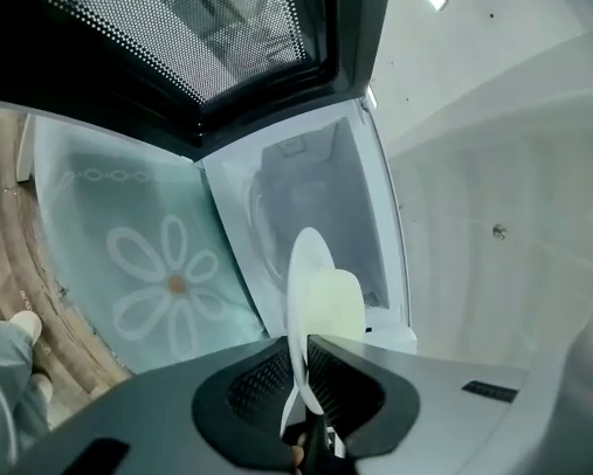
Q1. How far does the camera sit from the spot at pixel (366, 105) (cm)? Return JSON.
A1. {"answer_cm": 19.0}

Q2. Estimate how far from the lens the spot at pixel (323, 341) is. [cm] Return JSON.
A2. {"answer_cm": 9.1}

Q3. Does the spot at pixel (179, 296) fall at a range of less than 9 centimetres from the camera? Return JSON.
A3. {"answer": false}

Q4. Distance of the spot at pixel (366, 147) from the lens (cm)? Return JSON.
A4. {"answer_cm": 20.6}

